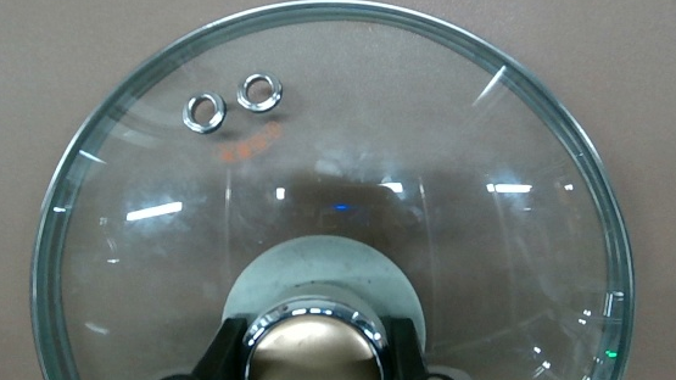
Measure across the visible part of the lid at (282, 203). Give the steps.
True span ≈ 23.2 cm
Endpoints: (49, 190), (623, 223)
Span in pixels = √((623 - 49)² + (223 - 190)²) = 575 px
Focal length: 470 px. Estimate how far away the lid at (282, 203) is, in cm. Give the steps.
Depth = focal length · true span / span in pixels = 470 · 23.2 / 575 = 19.0 cm
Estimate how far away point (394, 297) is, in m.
0.160
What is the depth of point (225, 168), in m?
0.190
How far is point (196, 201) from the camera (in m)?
0.191
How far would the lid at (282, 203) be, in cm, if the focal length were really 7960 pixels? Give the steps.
Depth = focal length · true span / span in pixels = 7960 · 23.2 / 575 = 321.2 cm
